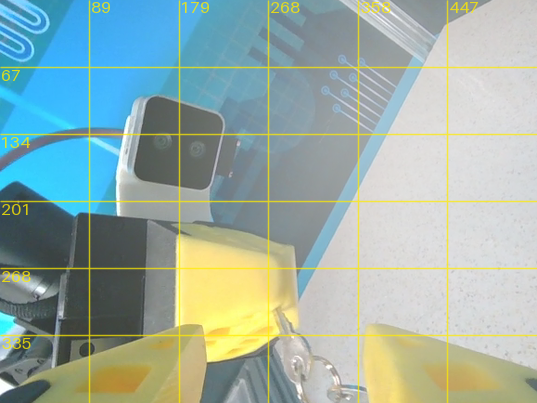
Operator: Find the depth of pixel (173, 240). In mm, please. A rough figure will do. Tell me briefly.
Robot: The picture puts pixel (173, 240) at a depth of 125 millimeters.
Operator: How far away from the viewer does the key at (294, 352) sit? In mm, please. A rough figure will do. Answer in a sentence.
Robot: The distance from the camera to the key at (294, 352) is 104 millimeters.
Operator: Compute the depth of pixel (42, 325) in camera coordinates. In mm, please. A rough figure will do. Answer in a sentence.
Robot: Relative to the camera, pixel (42, 325) sits at a depth of 219 millimeters.
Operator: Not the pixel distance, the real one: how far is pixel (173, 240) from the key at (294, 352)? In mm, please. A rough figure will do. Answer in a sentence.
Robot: Measured in 3D, the distance from pixel (173, 240) to the key at (294, 352) is 55 millimeters.
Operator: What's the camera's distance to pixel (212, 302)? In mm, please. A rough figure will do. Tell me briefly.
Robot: The distance between the lens and pixel (212, 302) is 114 millimeters.
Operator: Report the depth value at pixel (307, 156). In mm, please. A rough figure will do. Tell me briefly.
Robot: The camera is separated from pixel (307, 156) by 756 millimeters.
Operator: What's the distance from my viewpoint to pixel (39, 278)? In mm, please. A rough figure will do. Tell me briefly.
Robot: Pixel (39, 278) lies at roughly 205 millimeters from the camera.
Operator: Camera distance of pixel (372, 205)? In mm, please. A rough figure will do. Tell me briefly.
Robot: Pixel (372, 205) sits 616 millimeters from the camera.
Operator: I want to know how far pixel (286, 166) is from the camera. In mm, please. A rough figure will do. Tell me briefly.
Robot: Pixel (286, 166) is at a depth of 748 millimeters.
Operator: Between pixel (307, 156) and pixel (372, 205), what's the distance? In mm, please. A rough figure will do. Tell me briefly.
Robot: The Euclidean distance from pixel (307, 156) to pixel (372, 205) measures 196 millimeters.
